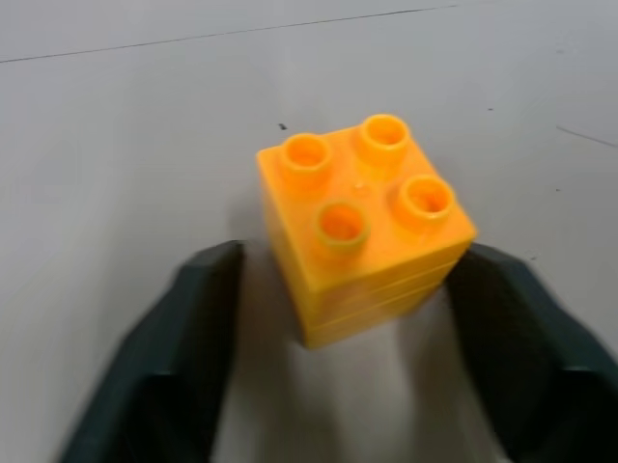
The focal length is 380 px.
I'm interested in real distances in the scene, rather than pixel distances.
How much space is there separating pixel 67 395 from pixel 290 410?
0.050m

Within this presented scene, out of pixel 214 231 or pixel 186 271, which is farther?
pixel 214 231

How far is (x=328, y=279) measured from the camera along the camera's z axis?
6.6cm

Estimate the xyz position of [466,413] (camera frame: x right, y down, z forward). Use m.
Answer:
(0.035, 0.041, 0.085)

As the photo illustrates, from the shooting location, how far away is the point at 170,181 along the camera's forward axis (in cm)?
11.5

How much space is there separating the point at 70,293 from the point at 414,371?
0.088 metres

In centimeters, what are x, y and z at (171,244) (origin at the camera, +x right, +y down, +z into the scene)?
(-3.8, 0.4, 10.3)

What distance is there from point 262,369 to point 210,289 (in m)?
0.025

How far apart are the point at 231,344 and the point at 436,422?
0.049m

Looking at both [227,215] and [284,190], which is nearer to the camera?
[284,190]

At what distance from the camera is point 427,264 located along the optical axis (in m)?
0.076

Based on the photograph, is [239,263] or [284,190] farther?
[239,263]

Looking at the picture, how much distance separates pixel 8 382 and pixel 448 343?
0.339ft

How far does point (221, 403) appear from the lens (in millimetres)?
80

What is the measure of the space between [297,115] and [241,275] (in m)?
0.064

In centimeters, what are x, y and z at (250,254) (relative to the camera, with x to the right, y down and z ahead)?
(-1.6, 0.6, 10.2)

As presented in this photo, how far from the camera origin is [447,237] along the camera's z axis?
73 mm

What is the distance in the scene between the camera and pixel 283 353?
9.0 cm

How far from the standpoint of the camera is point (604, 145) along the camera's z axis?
5.04 inches

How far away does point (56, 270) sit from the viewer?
0.326 ft

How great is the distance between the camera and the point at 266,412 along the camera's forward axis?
84 millimetres
